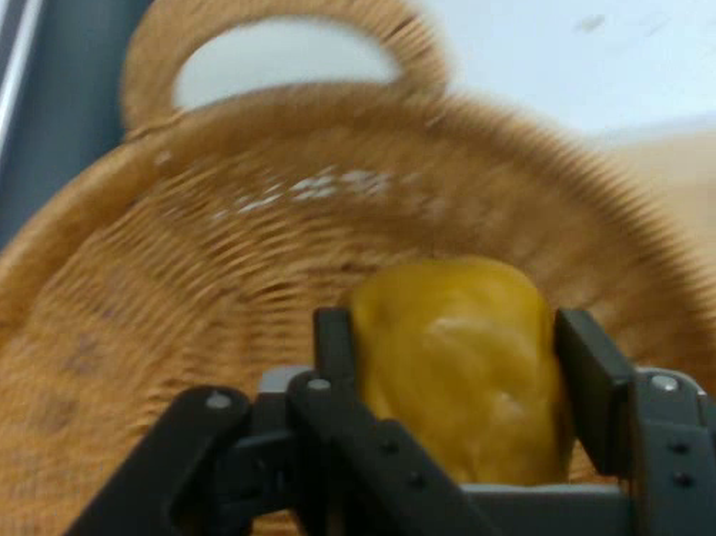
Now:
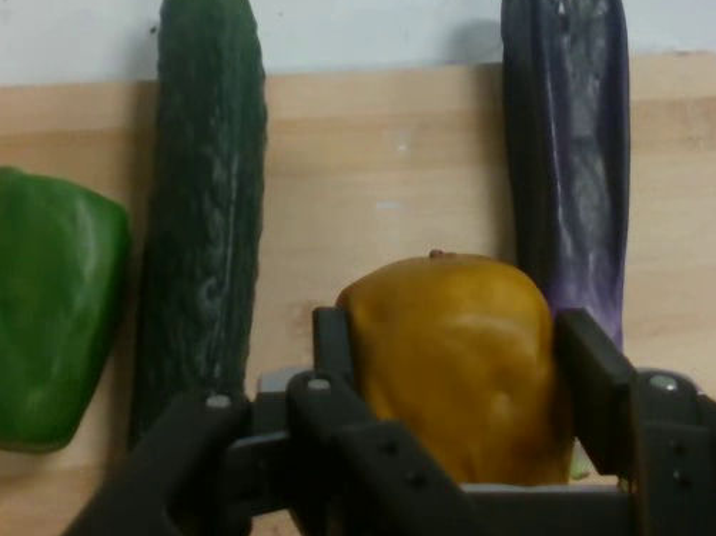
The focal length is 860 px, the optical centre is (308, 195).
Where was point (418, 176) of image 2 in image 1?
out of view
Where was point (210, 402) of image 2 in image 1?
on the gripper
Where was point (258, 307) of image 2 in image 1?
out of view
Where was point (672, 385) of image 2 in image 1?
on the gripper
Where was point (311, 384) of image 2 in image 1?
on the gripper
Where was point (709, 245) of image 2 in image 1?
out of view
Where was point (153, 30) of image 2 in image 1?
out of view
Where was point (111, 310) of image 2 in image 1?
out of view
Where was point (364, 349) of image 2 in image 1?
moved
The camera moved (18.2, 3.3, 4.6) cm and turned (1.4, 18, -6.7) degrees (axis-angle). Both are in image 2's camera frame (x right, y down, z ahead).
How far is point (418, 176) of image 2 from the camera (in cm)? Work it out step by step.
In image 1: out of view, so can't triangulate
Depth ≈ 32.4 cm
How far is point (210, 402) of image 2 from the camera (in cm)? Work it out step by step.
In image 1: it moves with the camera, so can't triangulate
Depth ≈ 13.2 cm
